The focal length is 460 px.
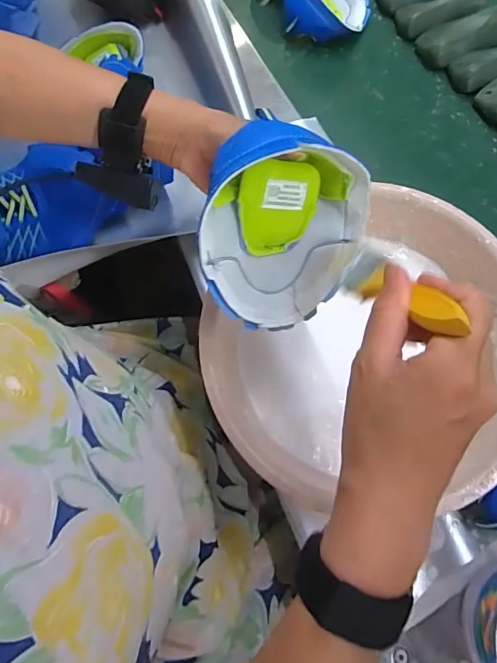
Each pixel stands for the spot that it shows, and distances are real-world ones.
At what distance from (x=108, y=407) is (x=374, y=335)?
175 mm

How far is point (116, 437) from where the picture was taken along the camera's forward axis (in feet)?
1.001

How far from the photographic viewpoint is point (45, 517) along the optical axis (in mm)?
235

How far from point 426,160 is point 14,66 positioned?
550 mm

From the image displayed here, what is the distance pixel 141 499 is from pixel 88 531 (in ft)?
0.180

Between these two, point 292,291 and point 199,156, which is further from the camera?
point 292,291

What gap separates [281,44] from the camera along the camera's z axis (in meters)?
0.723

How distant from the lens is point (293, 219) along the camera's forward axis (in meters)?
0.359

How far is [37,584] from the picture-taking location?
227mm

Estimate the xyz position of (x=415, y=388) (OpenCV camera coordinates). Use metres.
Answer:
(0.084, 0.025, 0.226)

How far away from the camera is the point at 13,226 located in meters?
0.515

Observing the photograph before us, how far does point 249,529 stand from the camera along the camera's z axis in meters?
0.501

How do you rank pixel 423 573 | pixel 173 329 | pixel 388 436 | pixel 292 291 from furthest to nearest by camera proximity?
1. pixel 173 329
2. pixel 423 573
3. pixel 292 291
4. pixel 388 436

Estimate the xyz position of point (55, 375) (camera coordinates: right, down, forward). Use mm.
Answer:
(-107, 20, 284)

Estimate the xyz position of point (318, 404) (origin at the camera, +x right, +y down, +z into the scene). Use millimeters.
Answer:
(74, 67, 476)

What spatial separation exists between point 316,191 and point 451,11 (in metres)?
0.623

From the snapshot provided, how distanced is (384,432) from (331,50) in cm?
73.3

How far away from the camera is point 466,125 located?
65.2 cm

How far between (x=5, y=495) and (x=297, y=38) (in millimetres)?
786

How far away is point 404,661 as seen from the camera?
457 mm

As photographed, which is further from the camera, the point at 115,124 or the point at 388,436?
the point at 115,124

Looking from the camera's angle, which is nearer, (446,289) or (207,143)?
(446,289)

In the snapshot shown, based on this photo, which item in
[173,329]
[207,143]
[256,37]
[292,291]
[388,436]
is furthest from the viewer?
[256,37]
